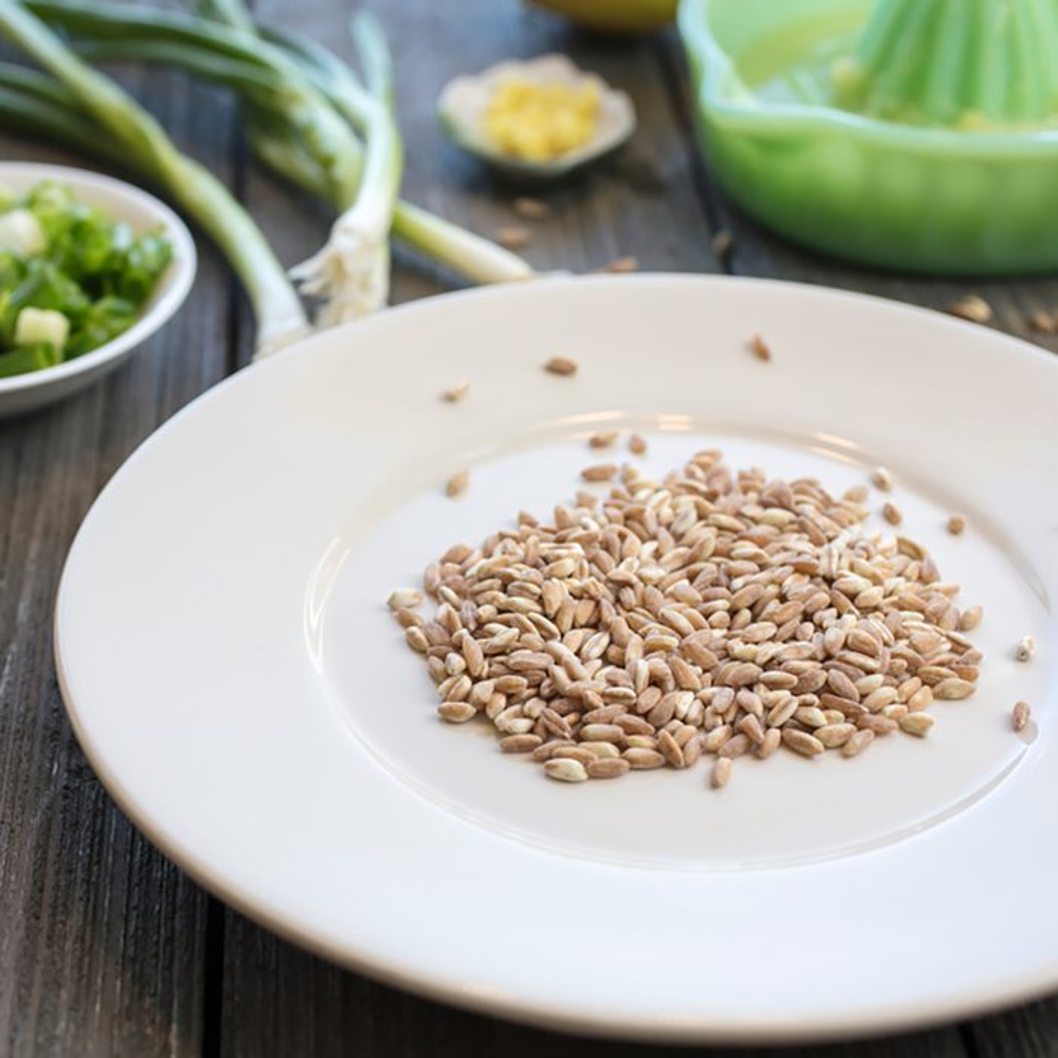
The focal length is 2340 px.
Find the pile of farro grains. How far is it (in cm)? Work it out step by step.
Position in the image: (694, 626)
Endpoints: (408, 631), (980, 617)
Span in pixels = √((980 - 408)² + (631 - 617)²) = 572 px
Actual span ≈ 12.4 cm
Depth = focal length · actual span / span in pixels = 2340 · 12.4 / 572 = 50.7 cm
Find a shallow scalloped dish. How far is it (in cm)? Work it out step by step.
Position in the image: (538, 70)
Endpoints: (437, 108), (635, 123)
Span in pixels = √((635 - 437)² + (123 - 108)²) = 199 px
Actual span ≈ 5.9 cm
Depth = focal length · actual span / span in pixels = 2340 · 5.9 / 199 = 69.4 cm
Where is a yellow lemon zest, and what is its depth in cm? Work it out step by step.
Position in the image: (541, 118)
Endpoints: (485, 123), (597, 114)
Span in pixels = √((597 - 485)² + (123 - 114)²) = 112 px
Actual span ≈ 3.3 cm
Depth = focal length · actual span / span in pixels = 2340 · 3.3 / 112 = 68.9 cm
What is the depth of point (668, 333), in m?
0.581
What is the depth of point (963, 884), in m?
0.453
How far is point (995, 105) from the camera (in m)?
0.657
